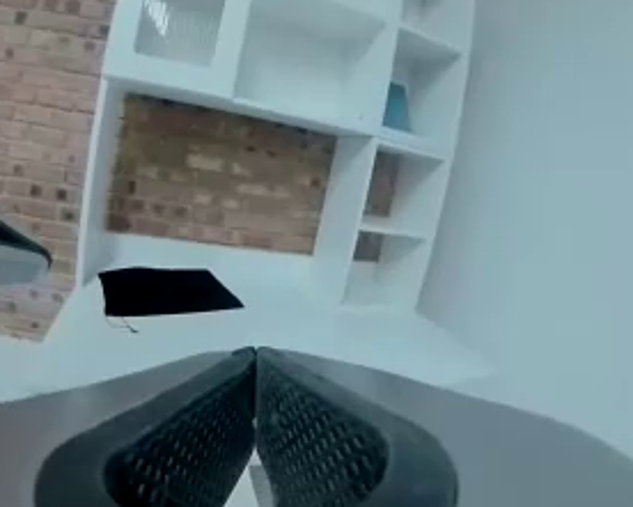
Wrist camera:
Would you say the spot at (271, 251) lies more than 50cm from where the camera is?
Yep.
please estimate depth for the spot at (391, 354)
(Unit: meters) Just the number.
0.854
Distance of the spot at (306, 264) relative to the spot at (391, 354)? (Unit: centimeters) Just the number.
46.1
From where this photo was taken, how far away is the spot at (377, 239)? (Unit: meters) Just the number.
1.349
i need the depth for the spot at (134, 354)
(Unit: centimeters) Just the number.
58.7
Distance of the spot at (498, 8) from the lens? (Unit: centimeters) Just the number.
111.1
